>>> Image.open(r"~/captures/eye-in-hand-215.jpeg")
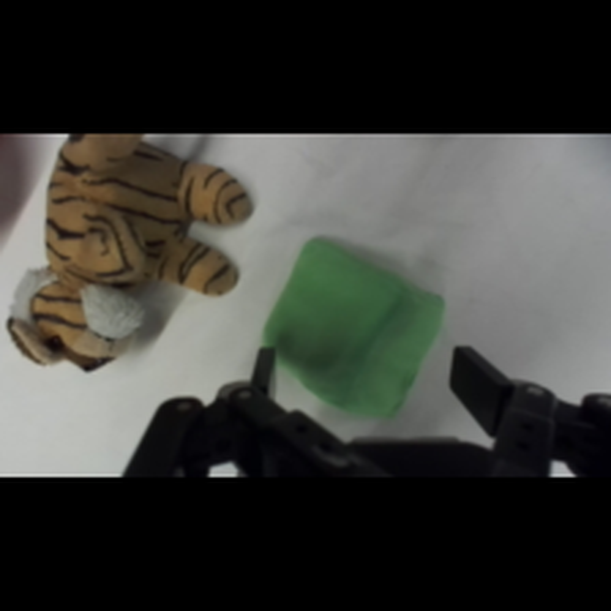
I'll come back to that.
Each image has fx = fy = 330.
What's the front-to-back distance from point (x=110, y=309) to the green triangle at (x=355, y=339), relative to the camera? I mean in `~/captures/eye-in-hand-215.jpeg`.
approximately 2.8 centimeters
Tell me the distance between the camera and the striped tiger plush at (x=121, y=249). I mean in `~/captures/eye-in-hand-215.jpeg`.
approximately 13.2 centimeters
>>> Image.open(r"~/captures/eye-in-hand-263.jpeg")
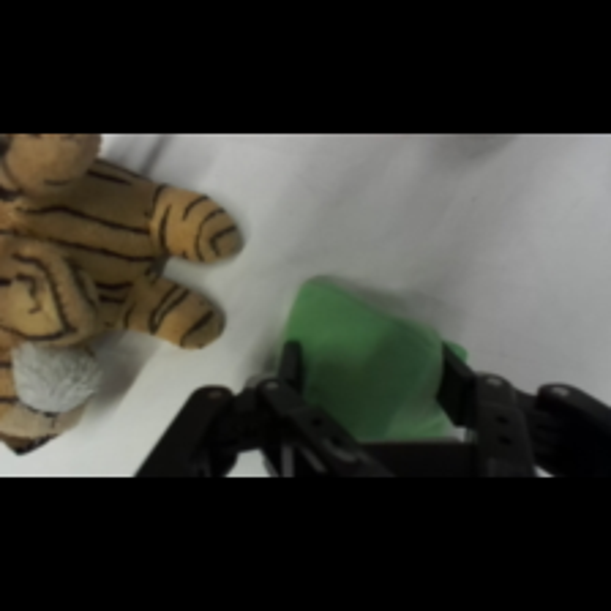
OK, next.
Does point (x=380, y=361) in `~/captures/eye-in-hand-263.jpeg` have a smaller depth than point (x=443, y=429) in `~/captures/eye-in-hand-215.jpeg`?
yep
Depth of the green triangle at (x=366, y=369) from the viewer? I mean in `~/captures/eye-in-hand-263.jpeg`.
approximately 13.1 centimeters
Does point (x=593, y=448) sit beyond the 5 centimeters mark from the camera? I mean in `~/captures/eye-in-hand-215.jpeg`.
yep
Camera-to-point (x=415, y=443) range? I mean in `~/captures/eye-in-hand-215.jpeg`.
approximately 8.5 centimeters
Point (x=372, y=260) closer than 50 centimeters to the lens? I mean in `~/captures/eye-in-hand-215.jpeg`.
yep
